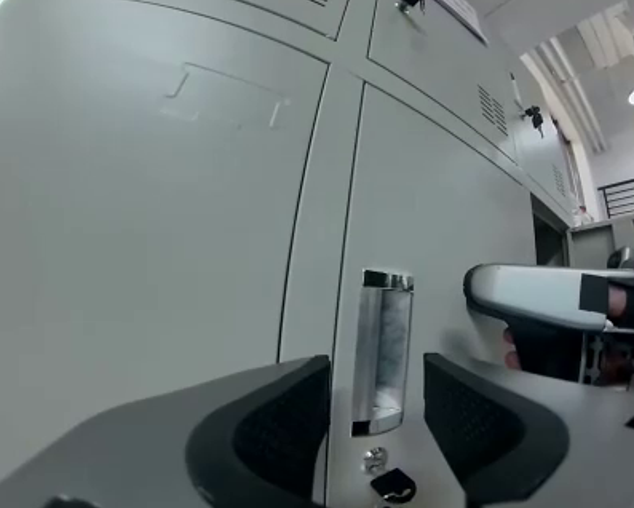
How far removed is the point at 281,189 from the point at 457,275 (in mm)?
150

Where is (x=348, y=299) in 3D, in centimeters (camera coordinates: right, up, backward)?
(1.8, -2.7, -13.9)

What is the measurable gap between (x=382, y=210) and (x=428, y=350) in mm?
106

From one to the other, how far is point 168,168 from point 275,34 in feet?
0.400

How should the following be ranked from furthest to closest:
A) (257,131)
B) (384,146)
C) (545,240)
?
1. (545,240)
2. (384,146)
3. (257,131)

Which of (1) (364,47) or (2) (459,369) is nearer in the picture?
(2) (459,369)

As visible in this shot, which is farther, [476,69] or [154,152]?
[476,69]

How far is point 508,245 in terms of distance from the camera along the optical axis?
0.213m

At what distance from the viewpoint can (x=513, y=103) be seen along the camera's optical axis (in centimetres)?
28.8

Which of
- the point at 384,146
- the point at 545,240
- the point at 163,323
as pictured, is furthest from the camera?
the point at 545,240

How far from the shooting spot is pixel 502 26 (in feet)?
2.493

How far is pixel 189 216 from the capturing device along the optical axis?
113mm

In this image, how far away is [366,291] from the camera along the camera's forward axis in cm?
14.4

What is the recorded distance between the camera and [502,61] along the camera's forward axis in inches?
11.97

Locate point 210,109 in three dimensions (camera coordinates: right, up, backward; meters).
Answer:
(-0.062, 0.077, -0.119)

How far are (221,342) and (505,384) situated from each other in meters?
0.119

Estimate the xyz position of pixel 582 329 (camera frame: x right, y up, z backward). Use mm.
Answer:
(118, -39, -68)

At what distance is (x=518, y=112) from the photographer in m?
0.289

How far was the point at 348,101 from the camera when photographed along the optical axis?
0.504ft

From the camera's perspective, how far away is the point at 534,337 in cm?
12.6

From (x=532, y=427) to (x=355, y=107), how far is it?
194mm

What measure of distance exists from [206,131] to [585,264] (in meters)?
0.633
